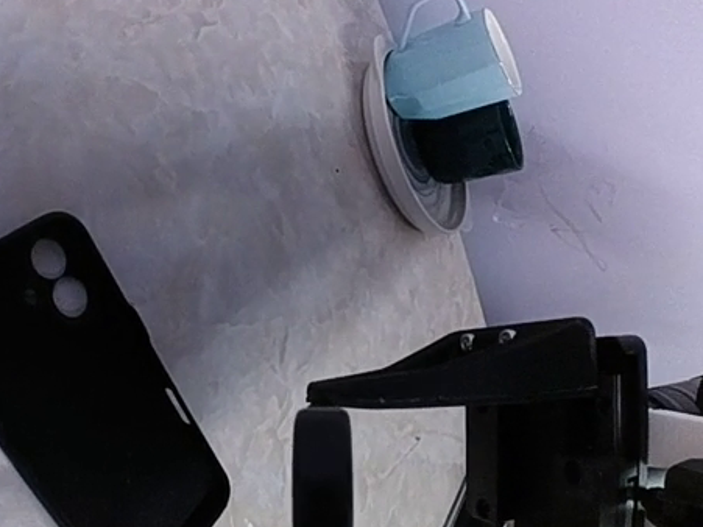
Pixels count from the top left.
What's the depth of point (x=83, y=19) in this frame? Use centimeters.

It's about 22.3 cm away.

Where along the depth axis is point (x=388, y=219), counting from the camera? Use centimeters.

Roughly 46.4 cm from the viewpoint.

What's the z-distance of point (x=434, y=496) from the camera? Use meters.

0.449 m.

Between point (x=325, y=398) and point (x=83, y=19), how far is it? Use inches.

They're about 8.2 in apart.

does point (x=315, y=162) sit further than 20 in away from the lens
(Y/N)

N

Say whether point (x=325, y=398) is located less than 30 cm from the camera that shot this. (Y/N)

Y

